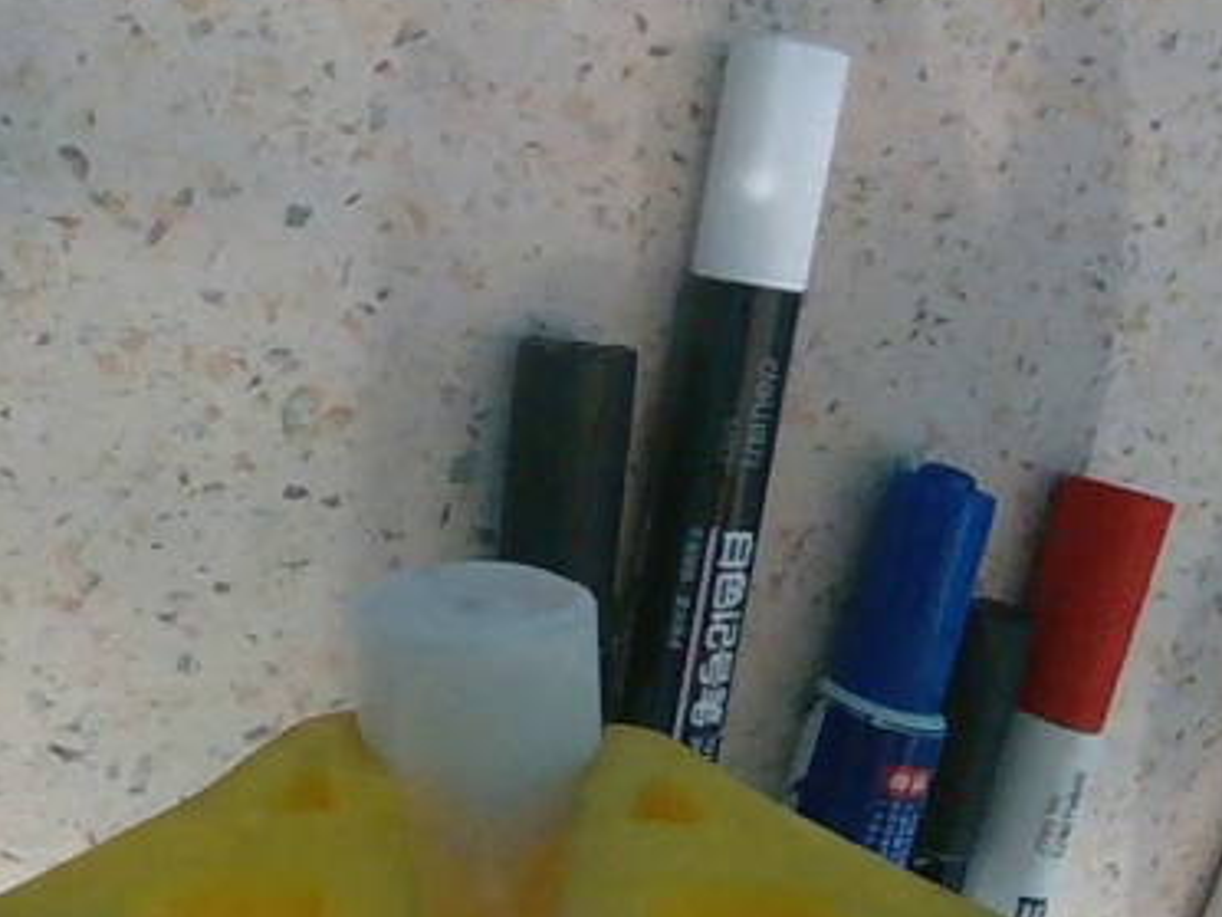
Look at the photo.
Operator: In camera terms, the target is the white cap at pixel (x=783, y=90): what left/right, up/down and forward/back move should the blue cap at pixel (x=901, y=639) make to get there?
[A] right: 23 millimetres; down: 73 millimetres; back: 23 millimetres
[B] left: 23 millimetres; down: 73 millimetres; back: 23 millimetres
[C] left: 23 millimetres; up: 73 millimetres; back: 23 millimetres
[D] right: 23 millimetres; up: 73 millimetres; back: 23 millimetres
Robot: C
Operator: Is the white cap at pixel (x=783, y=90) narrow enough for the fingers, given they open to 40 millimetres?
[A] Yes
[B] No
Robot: A
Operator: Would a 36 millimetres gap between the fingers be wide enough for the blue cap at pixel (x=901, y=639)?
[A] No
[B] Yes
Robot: B
